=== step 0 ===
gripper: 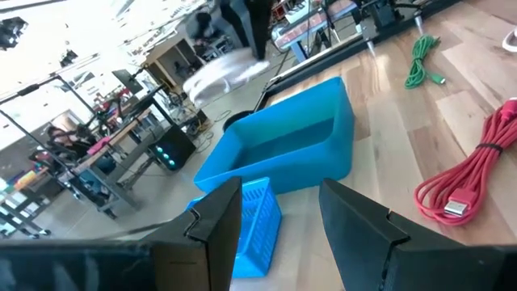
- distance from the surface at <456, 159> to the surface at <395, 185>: 0.06 m
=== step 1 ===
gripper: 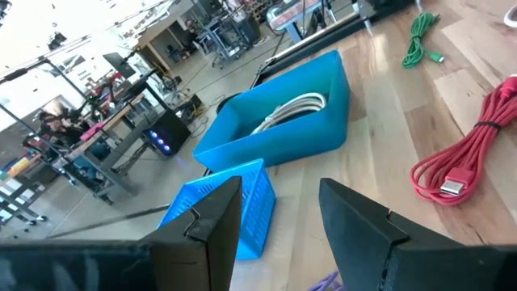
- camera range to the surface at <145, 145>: 3.52 m
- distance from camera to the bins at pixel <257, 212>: 0.29 m
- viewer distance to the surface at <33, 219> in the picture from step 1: 3.88 m
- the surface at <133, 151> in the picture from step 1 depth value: 3.46 m
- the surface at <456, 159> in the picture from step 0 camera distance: 0.26 m
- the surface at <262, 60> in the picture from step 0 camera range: 0.33 m
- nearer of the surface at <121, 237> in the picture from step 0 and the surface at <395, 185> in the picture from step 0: the surface at <395, 185> in the picture from step 0
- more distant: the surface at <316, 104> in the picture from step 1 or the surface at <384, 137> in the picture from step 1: the surface at <316, 104> in the picture from step 1
